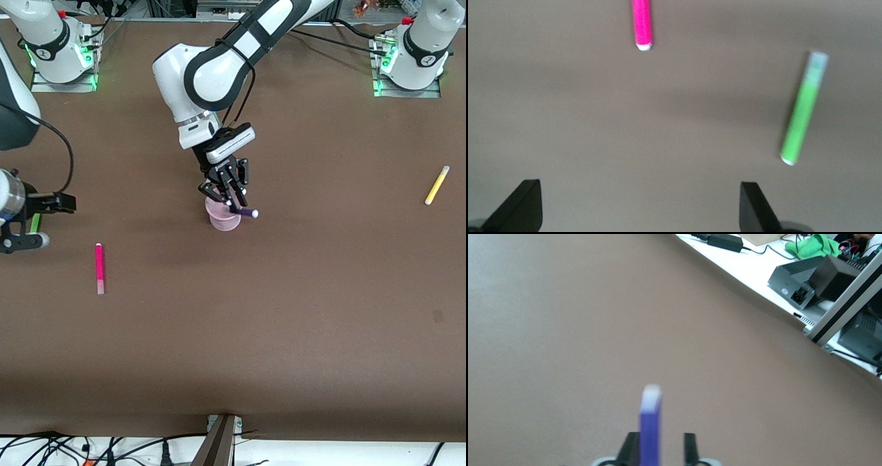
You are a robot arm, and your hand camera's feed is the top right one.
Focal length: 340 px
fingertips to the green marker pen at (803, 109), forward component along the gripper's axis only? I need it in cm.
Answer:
19.3 cm.
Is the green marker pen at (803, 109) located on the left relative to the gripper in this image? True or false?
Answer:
False.
